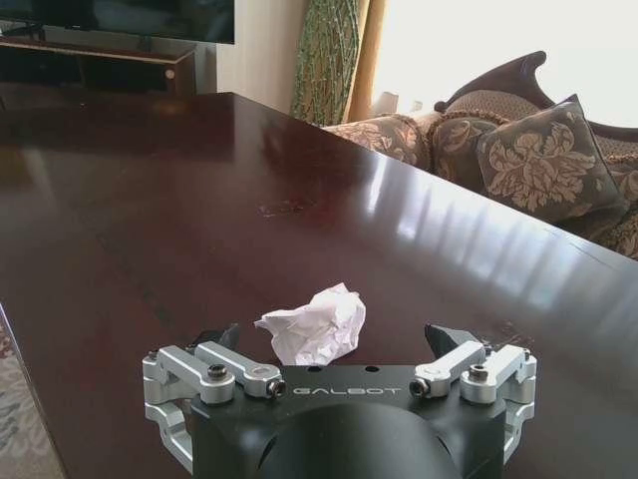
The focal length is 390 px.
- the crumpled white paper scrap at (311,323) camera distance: 8.8 in
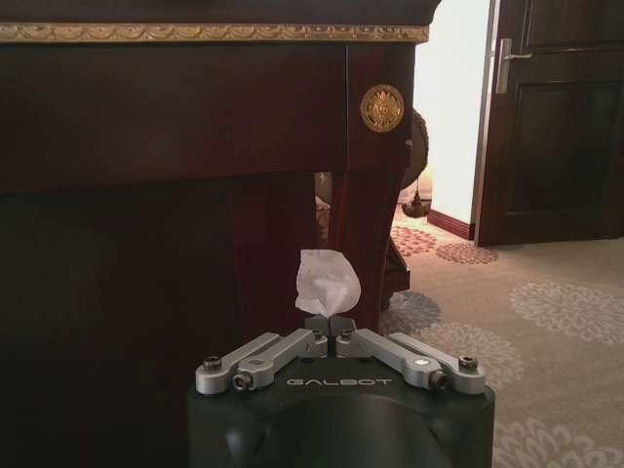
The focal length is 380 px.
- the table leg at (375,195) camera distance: 16.0 in
